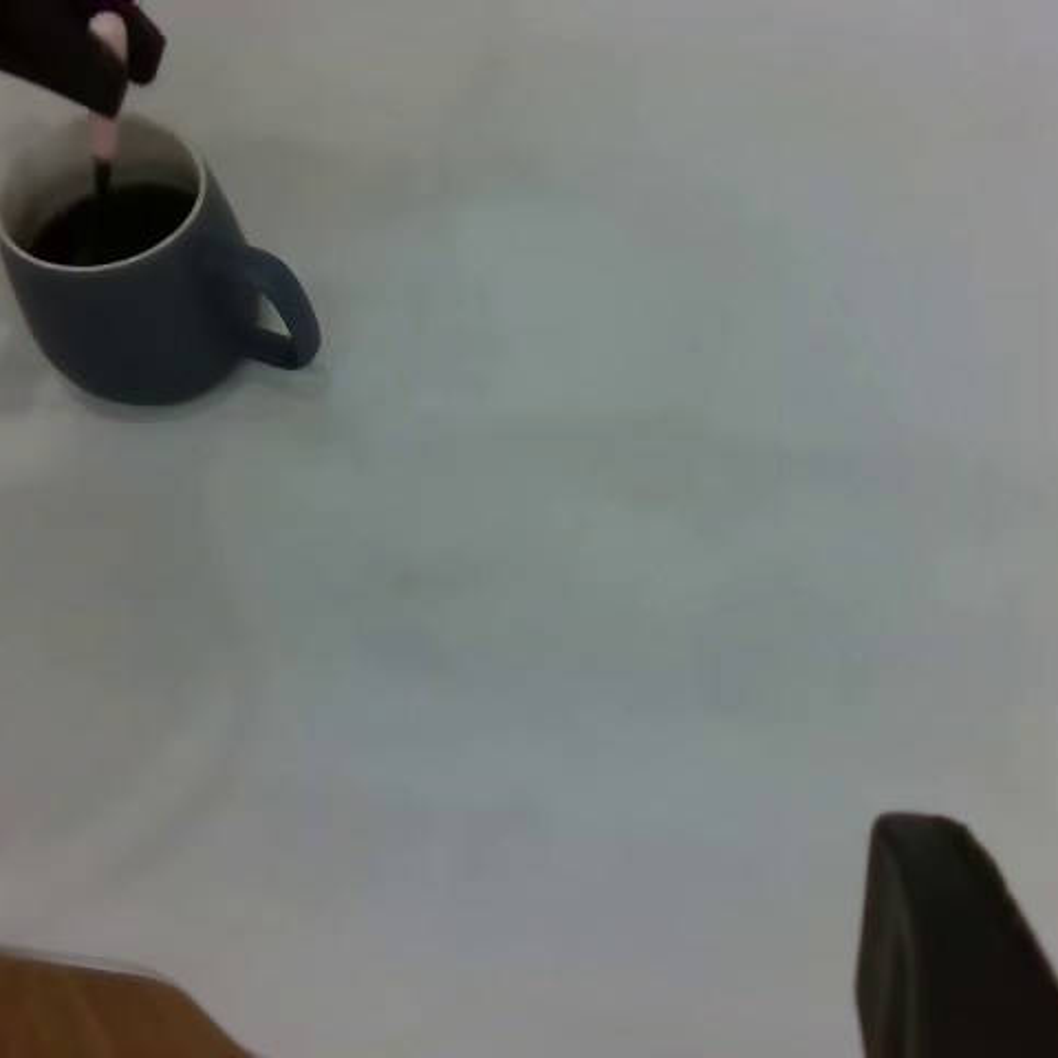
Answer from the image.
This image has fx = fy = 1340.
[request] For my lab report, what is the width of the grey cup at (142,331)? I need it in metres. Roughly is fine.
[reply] approximately 0.10m
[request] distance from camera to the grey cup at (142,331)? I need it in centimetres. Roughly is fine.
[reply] approximately 54cm
